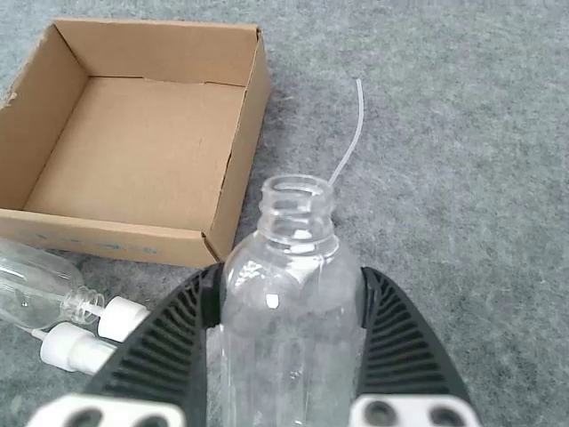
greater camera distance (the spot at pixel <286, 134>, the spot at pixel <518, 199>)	the spot at pixel <286, 134>
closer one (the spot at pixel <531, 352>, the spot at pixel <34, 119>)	the spot at pixel <531, 352>
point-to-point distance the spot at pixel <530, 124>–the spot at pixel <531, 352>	6 in
